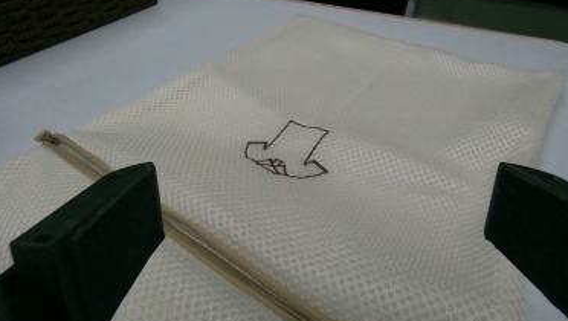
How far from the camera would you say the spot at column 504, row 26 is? about 1.359 m
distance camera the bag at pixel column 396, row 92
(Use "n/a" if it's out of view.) about 0.291 m
